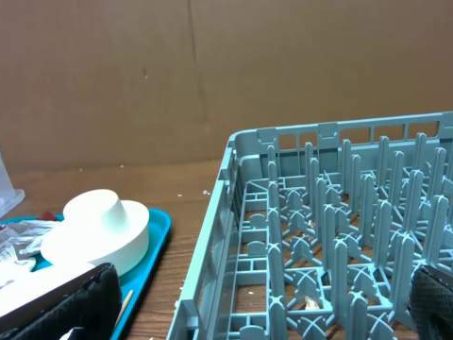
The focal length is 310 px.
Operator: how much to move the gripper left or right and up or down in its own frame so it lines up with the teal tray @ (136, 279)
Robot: left: 0.147 metres, down: 0.188 metres
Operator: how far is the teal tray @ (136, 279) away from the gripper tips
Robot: 0.306 metres
